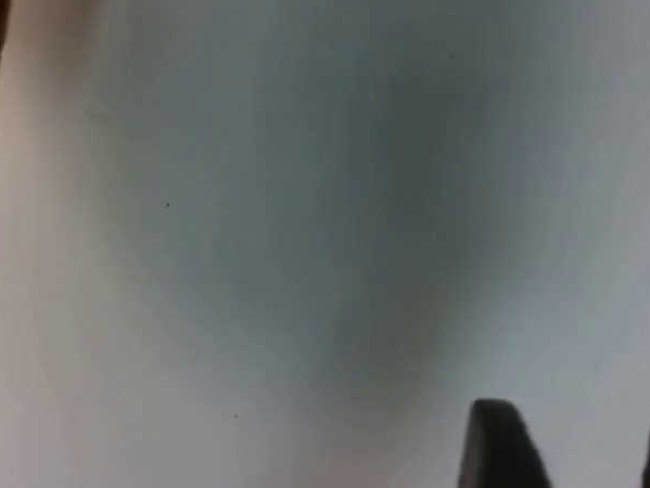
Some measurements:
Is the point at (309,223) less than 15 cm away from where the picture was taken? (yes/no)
No.

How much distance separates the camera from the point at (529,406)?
Approximately 31.3 cm.

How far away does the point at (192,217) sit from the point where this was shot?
Approximately 33.1 cm.

